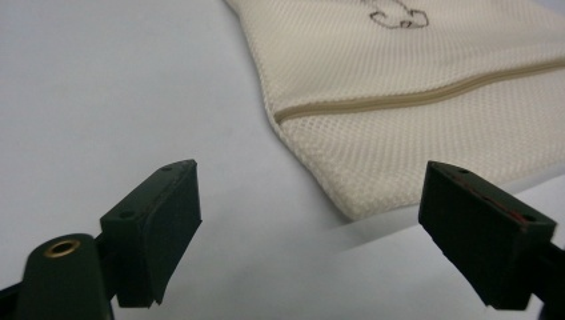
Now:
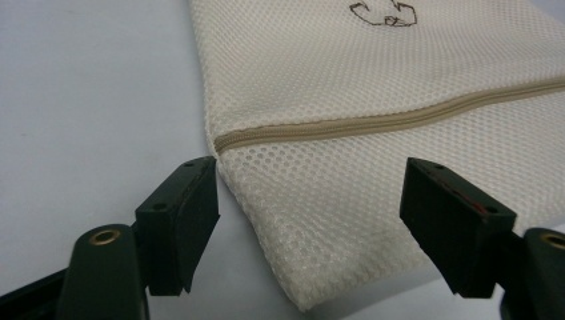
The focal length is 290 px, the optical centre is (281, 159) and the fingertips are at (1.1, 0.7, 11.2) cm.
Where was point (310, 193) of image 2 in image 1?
[354, 148]
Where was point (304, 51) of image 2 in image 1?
[335, 50]
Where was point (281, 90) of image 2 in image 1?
[322, 77]
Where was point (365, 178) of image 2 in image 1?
[396, 138]
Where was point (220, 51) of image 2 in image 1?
[270, 52]
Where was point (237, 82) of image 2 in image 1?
[286, 73]
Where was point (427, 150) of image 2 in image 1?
[445, 118]
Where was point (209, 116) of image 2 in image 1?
[268, 99]
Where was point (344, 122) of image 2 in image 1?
[374, 99]
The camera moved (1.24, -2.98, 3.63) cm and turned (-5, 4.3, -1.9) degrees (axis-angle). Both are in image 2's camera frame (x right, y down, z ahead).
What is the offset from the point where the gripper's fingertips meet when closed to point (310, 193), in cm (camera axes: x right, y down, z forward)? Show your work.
Same point in image 1: (354, 148)
Lens distortion: small
Without the rotation = (354, 148) rotated by (5, -4.3, 1.9) degrees = (332, 125)
Shift in y = 125 − 193 = -68 px
Pixels from centre = 125 − 159 = -34 px
Depth = (focal length × move down − pixels from centre × move ahead) ÷ shift = (290 × (-2.98) − (-34) × 3.63) ÷ (-68) = (-864.2 − (-123.42)) ÷ (-68) = -740.78 ÷ (-68) = 10.9 cm
Right of the camera = (x − centre x) × depth ÷ focal length = (310 − 281) × 10.9 ÷ 290 = 1.1 cm
Down from the camera = (y − centre y) × depth ÷ focal length = (193 − 159) × 10.9 ÷ 290 = 1.3 cm
From the fingertips = (right, down, depth) − fingertips = (1.1, 1.3, 10.9) − (1.1, 0.7, 11.2) = (0.0, 0.6, -0.3) cm
If I closed now, would that point be between the fingertips? yes
